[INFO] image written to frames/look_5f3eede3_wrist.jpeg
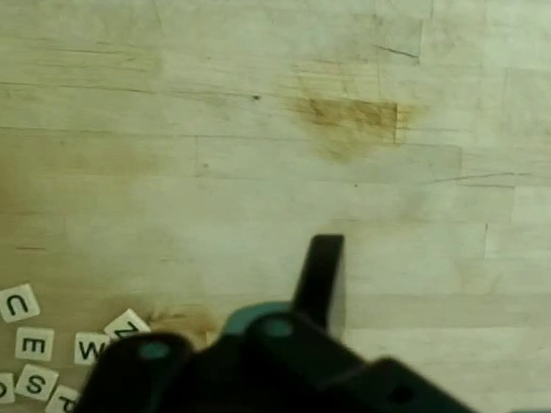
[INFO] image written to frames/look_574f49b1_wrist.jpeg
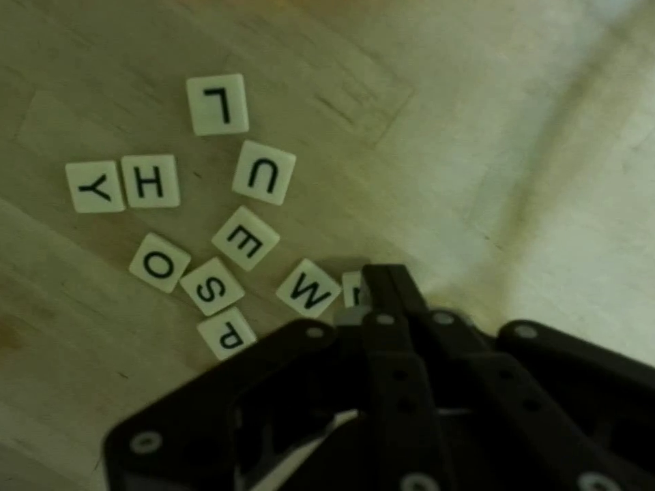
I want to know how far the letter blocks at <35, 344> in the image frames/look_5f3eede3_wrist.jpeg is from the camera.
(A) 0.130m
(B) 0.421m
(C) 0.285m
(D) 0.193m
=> (B) 0.421m
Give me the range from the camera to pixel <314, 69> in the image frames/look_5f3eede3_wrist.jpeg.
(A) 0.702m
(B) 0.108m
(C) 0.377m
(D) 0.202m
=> (C) 0.377m
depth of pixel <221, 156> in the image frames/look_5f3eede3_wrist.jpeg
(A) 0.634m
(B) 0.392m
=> (B) 0.392m
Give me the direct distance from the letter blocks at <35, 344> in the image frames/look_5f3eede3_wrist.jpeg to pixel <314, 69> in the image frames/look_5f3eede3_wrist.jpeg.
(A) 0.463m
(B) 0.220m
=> (B) 0.220m
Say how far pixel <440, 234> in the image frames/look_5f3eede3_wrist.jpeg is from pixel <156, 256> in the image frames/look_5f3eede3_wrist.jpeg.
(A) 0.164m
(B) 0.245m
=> (A) 0.164m
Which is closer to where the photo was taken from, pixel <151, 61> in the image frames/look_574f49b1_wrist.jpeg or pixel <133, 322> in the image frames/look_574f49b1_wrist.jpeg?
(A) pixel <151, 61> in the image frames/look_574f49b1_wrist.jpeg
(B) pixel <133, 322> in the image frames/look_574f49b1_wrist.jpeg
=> (A) pixel <151, 61> in the image frames/look_574f49b1_wrist.jpeg
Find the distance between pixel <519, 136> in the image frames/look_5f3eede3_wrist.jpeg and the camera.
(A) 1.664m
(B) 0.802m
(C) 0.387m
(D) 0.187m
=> (C) 0.387m
